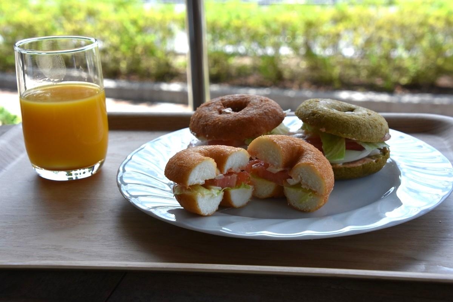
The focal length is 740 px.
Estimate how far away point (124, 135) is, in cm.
73.7
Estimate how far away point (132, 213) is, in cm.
57.0
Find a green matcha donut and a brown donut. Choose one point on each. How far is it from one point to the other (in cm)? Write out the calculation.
Green matcha donut: pixel (344, 119), depth ≈ 60.8 cm
Brown donut: pixel (236, 117), depth ≈ 63.1 cm
Difference across the image ≈ 8.9 cm
Depth difference = 63.1 - 60.8 = 2.3 cm
Distance = √(difference across the image² + depth difference²) = √(8.9² + 2.3²) = 9.2 cm
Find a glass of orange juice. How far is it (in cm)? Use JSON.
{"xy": [63, 105], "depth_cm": 60.3}
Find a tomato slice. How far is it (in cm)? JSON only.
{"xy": [229, 180], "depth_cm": 55.9}
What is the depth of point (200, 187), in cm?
54.4
